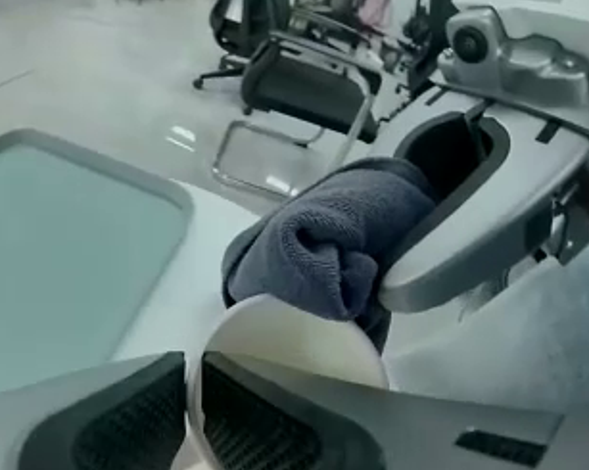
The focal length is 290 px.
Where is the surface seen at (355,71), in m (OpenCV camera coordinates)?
(0.198, -0.457, 0.800)

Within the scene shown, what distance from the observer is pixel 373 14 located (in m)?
2.864

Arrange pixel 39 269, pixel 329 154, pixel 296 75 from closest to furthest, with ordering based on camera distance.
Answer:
pixel 39 269, pixel 296 75, pixel 329 154

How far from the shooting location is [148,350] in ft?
0.522

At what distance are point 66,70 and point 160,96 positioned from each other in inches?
29.67

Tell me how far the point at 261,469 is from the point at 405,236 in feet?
0.286

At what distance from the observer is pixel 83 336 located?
145mm

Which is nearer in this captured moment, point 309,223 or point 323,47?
point 309,223

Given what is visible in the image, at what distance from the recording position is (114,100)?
51.90 inches

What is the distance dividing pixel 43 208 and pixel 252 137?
1.444 m

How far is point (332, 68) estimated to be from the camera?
50.91 inches

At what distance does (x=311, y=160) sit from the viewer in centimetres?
159.0

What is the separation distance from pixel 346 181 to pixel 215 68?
224.8 cm

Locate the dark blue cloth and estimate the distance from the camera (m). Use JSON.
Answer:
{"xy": [334, 246], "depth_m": 0.091}

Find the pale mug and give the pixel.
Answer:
(298, 344)

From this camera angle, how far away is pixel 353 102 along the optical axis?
3.597 ft

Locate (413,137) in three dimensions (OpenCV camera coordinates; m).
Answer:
(0.058, -0.045, 0.140)

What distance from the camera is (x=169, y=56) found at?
72.06 inches

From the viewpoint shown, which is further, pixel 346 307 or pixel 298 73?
pixel 298 73
